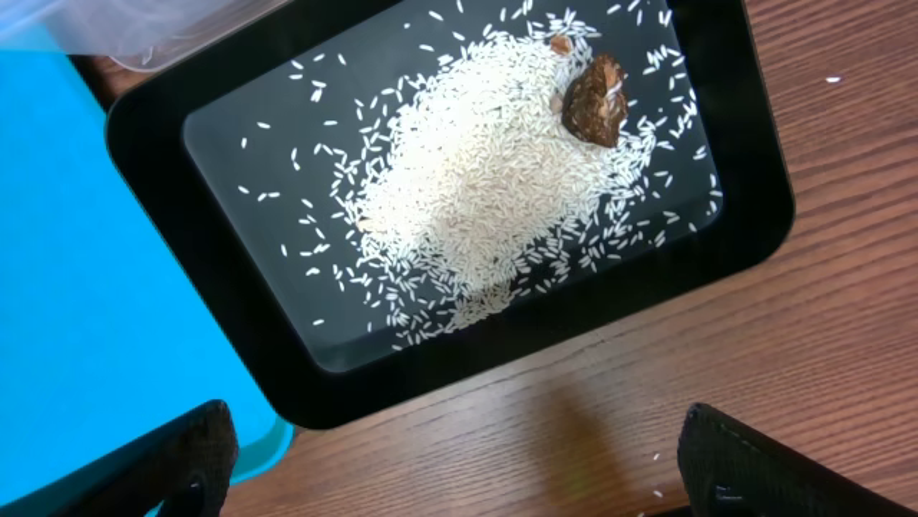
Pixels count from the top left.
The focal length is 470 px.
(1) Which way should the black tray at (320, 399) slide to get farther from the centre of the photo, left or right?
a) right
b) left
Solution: b) left
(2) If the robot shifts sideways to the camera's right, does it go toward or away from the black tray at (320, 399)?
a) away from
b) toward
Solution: a) away from
